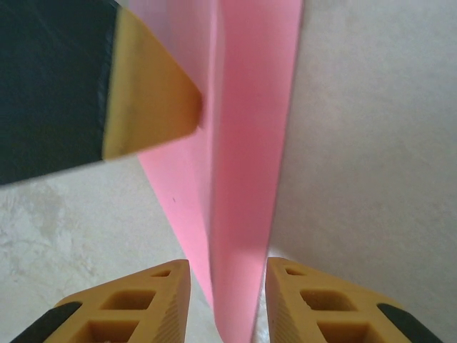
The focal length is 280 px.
If I want the jaws centered on the paper @ [249, 179] vertically in the wrist view, how far up or down do I go? -> 1.8 centimeters up
Going 6 centimeters along the direction the fingers point: short of the paper @ [249, 179] still? Reply YES or NO. -> NO
Looking at the image, how far left or right of the fingertips is the paper @ [249, 179]? -> 0.8 centimeters to the right
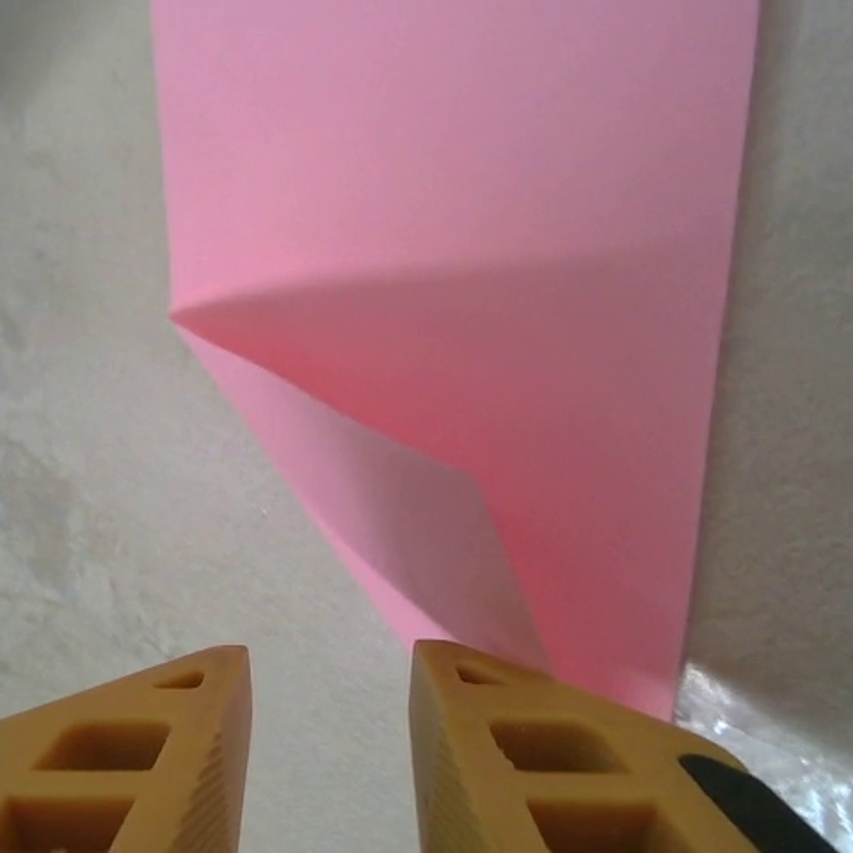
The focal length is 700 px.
If I want the jaws centered on the paper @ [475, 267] vertically in the wrist view, how far up or down do I go? -> 4.6 centimeters up
Going 8 centimeters along the direction the fingers point: short of the paper still? Reply YES or NO. -> NO
Looking at the image, how far left or right of the fingertips is the paper? -> 2.1 centimeters to the right
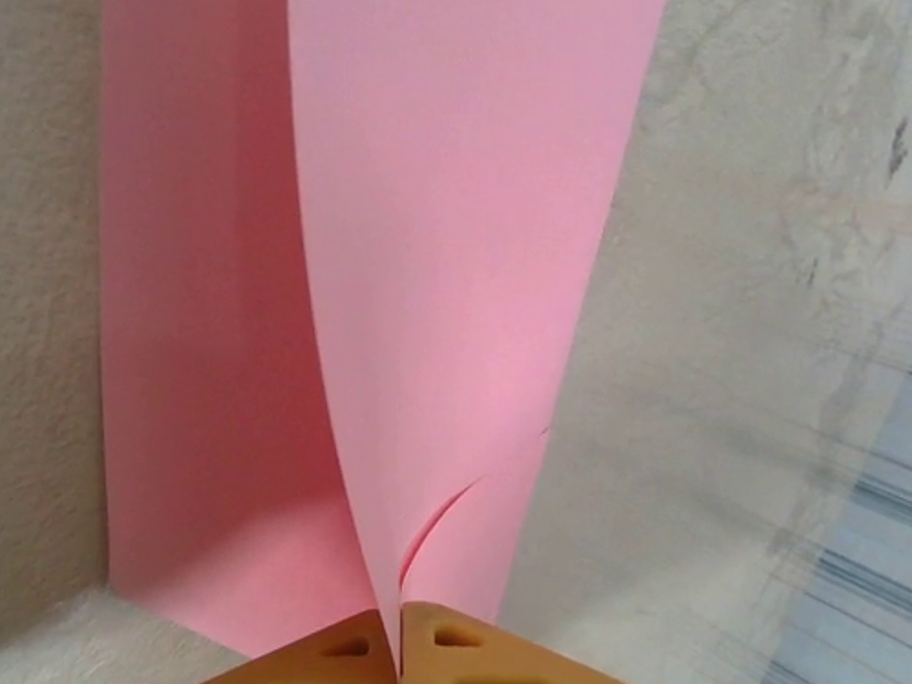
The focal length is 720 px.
If I want the jaws centered on the sheet @ [454, 218] vertically in the wrist view, how far up or down do I go? -> 4.5 centimeters up
Going 2 centimeters along the direction the fingers point: short of the sheet @ [454, 218] still? Reply YES or NO. -> YES
Looking at the image, how far left or right of the fingertips is the sheet @ [454, 218]? -> 0.9 centimeters to the right
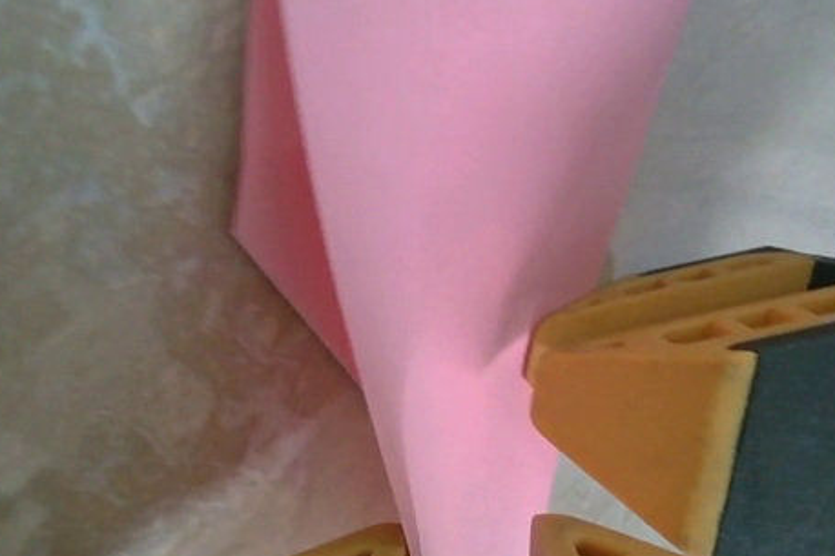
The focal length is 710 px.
If I want the jaws centered on the paper @ [487, 128] vertically in the wrist view, how far up or down do I go? -> 4.4 centimeters up
Going 3 centimeters along the direction the fingers point: short of the paper @ [487, 128] still? Reply YES or NO. -> YES
Looking at the image, how far left or right of the fingertips is the paper @ [487, 128]? -> 0.3 centimeters to the right
